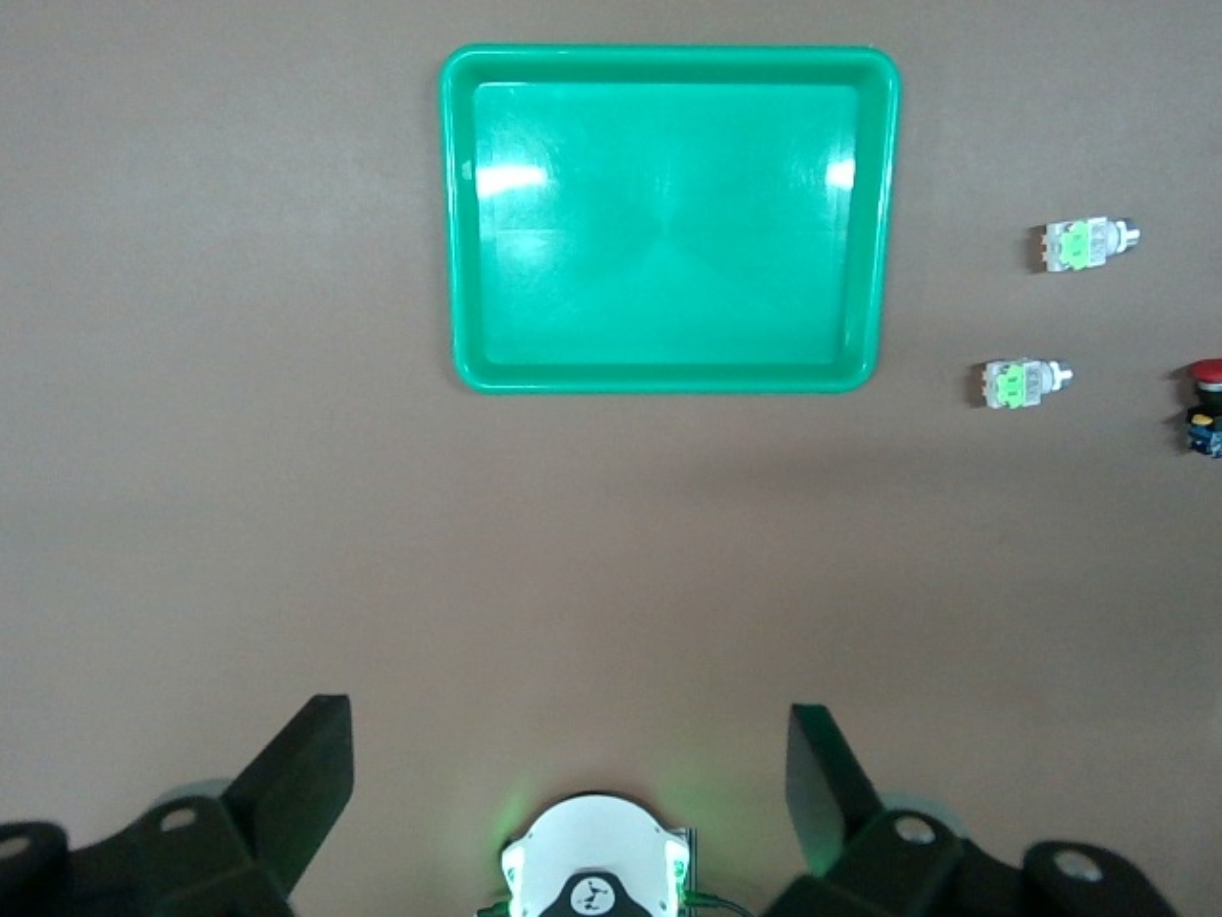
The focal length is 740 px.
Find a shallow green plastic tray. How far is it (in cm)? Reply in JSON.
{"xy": [673, 211], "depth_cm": 57.9}
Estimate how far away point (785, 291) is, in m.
0.60
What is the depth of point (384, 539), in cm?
64.9
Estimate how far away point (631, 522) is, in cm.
65.1
